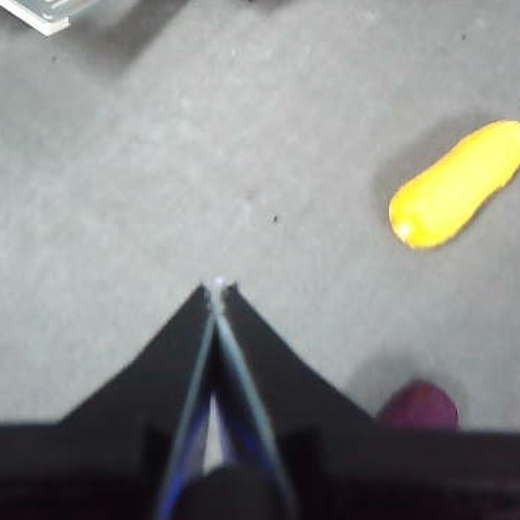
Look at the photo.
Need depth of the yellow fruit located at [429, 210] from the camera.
I'd estimate 0.424 m.
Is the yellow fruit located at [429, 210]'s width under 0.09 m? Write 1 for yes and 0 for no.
1
